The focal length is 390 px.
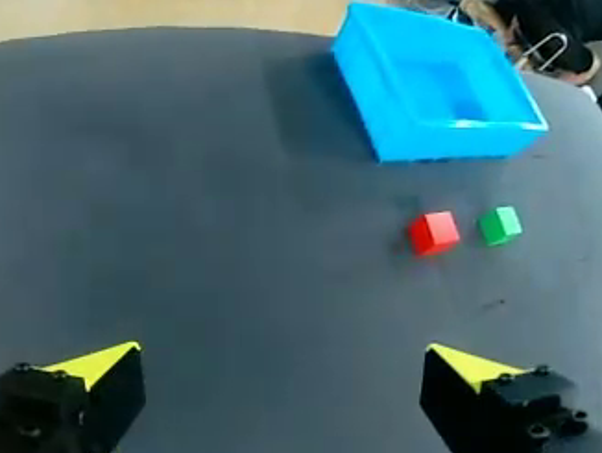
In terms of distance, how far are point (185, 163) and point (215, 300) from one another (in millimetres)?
115

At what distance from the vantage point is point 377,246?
1.077ft

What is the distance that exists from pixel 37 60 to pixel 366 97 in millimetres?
336

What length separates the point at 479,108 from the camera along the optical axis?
46.4 cm

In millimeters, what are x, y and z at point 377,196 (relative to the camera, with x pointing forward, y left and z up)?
(350, -70, 27)

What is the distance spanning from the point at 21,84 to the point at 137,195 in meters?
0.173

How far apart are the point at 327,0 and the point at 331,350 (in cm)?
184.5

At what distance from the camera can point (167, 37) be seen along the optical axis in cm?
35.6

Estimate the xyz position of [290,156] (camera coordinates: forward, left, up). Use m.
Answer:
(0.339, 0.009, 0.062)

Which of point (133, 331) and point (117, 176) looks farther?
point (117, 176)

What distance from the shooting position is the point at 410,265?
1.084ft

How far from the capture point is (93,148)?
0.924 feet

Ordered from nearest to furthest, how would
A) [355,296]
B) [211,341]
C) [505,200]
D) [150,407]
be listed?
[150,407] → [211,341] → [355,296] → [505,200]

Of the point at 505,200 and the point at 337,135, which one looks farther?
the point at 505,200

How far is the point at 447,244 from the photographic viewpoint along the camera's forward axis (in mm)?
328

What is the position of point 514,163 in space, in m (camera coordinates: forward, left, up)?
(0.445, -0.277, 0.078)

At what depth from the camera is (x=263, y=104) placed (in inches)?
13.99

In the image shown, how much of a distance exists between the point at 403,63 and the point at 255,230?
299 mm

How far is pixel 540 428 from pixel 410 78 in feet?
1.451

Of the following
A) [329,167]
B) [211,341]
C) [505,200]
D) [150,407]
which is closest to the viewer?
[150,407]

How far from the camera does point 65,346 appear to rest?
218mm

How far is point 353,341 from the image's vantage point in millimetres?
287

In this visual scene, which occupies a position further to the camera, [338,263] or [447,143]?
[447,143]
